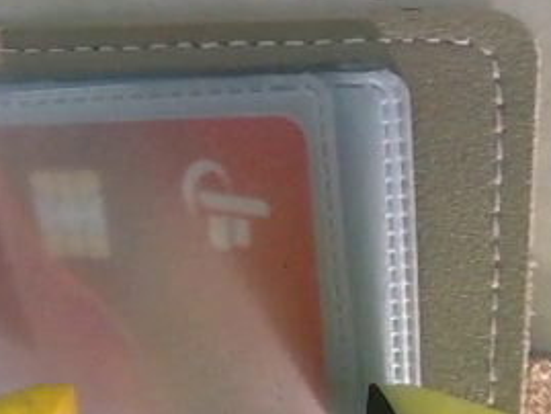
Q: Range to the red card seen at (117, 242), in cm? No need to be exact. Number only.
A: 9
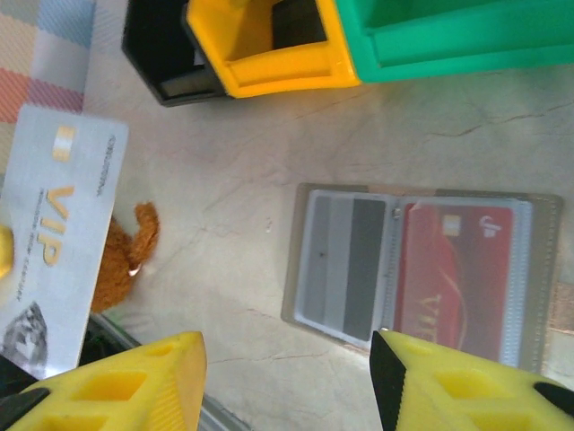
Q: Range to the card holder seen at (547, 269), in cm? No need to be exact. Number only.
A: 16
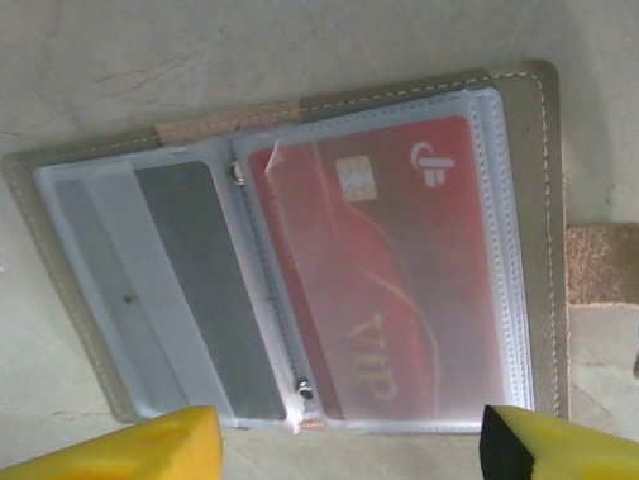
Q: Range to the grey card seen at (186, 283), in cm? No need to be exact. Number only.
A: 15
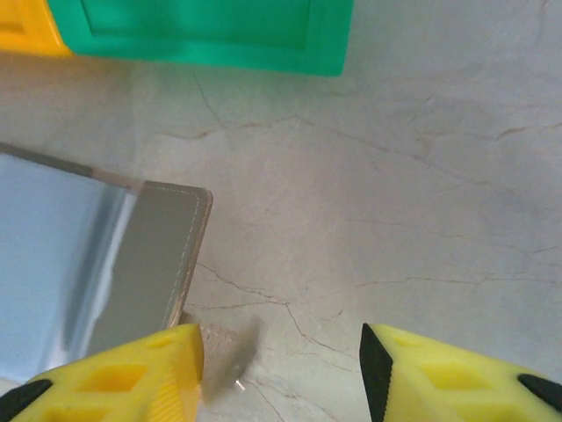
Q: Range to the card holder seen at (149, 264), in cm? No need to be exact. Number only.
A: 15
